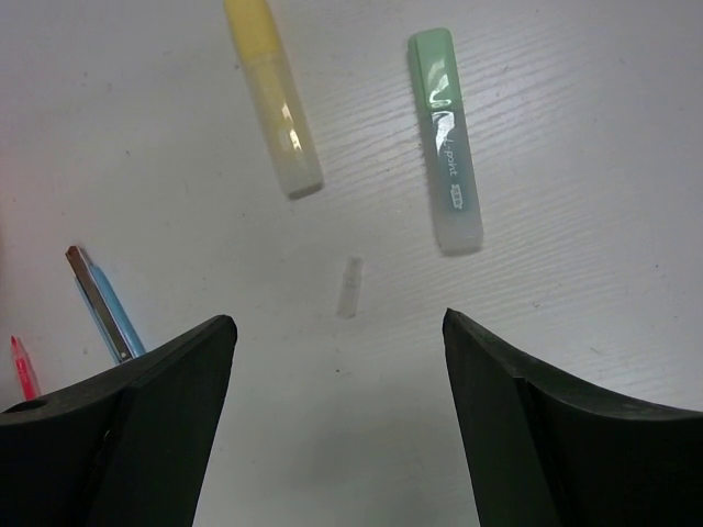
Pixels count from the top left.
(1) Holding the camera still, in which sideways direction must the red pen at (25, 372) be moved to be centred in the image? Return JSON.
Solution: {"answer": "right"}
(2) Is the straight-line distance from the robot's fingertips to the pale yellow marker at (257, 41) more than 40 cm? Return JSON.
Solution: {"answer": false}
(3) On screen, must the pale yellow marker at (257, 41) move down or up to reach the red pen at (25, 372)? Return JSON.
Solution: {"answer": "down"}
